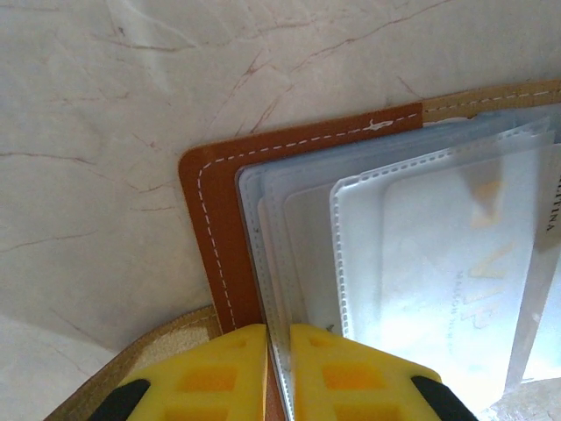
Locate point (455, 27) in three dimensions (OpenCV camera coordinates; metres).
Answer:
(0.041, -0.042, 0.078)

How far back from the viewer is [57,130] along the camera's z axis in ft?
0.219

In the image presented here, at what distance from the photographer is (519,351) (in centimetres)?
11.4

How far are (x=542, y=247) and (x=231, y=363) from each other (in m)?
0.095

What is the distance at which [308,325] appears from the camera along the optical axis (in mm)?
87

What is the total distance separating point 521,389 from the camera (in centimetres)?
14.4

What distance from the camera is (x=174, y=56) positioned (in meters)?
0.067

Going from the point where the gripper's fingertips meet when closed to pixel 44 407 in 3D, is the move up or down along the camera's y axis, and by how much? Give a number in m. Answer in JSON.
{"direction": "down", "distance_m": 0.017}

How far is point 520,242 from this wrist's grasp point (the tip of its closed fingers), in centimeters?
7.4

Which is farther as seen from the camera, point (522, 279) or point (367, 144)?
point (522, 279)

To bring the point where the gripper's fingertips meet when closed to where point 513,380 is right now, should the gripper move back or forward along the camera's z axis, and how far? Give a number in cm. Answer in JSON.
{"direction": "forward", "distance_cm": 2.8}

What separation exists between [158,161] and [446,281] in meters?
0.080

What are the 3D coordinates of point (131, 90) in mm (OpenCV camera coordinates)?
(-28, -24, 67)

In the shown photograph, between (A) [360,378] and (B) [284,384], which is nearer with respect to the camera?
(A) [360,378]

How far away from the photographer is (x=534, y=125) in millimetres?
86

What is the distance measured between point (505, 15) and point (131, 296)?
11.2 cm

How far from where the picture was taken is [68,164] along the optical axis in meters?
0.070

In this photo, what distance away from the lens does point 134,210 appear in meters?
0.077

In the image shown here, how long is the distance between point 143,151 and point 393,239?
0.061 metres

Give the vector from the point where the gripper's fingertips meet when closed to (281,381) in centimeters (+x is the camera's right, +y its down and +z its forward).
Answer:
(0.1, 1.3, 0.4)

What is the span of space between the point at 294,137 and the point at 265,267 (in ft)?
0.102

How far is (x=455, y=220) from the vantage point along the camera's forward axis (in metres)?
0.087

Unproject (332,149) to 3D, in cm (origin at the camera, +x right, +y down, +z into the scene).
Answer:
(1.3, -1.4, 7.7)

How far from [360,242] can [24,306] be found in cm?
8.0
